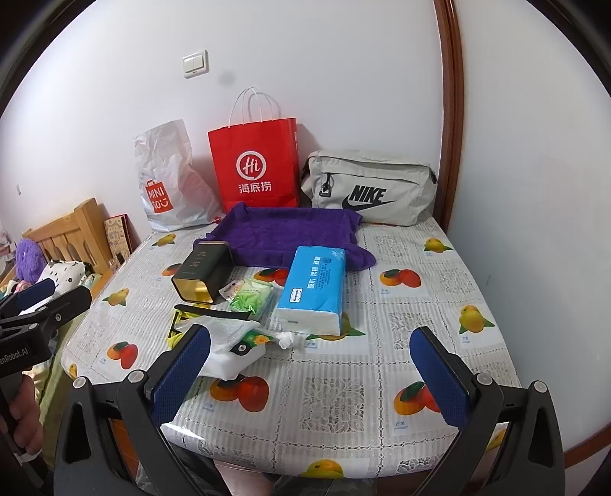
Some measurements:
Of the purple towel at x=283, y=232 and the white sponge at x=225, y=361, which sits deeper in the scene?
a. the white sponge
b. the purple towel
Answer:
b
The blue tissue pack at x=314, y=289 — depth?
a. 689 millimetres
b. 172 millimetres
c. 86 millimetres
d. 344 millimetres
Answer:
d
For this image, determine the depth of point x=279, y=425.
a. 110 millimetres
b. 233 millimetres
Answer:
b
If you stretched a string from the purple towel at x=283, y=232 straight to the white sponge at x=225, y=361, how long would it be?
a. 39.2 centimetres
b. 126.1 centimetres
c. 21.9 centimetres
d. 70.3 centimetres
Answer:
a
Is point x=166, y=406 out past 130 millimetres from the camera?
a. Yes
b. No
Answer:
b
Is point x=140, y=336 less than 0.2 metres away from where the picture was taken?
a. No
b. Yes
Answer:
a
